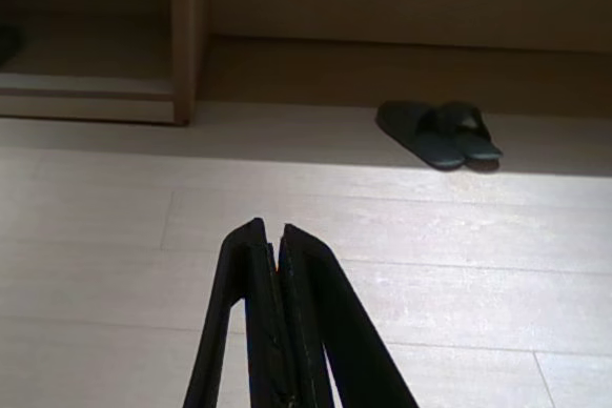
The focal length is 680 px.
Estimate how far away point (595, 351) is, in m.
1.036
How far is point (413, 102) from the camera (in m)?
1.554
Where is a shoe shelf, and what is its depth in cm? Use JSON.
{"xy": [51, 103], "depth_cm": 153.2}
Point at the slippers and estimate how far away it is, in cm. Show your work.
Position in the image: (436, 140)
Opposite edges: (387, 136), (490, 136)
Size in the image = 490 - 387 = 103 px
Actual size: about 22.4 cm
Distance from the camera = focal length * actual size / size in the image = 680 * 22.4 / 103 = 147.9 cm
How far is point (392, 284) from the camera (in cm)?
114.7
